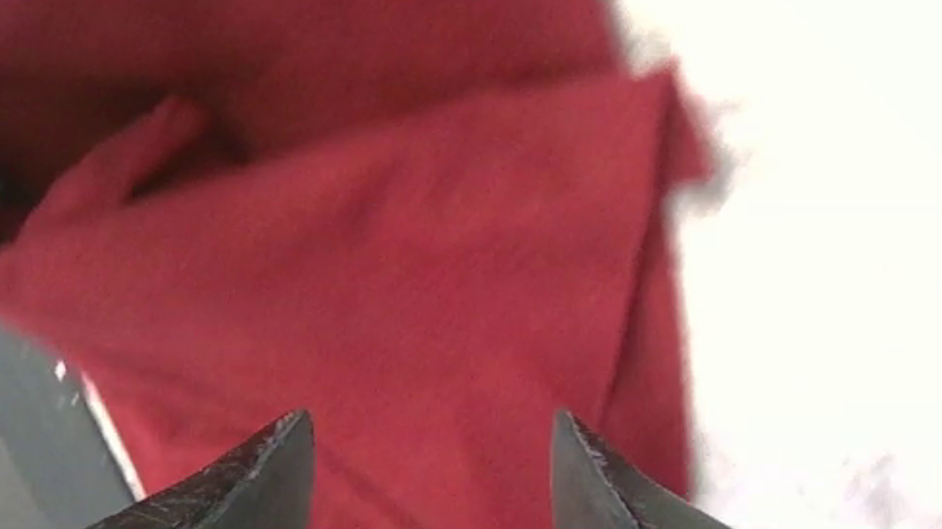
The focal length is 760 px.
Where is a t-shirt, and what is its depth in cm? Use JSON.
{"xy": [402, 264], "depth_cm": 19.8}
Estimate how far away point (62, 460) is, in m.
0.339
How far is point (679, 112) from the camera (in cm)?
16.7
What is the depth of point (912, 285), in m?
0.159
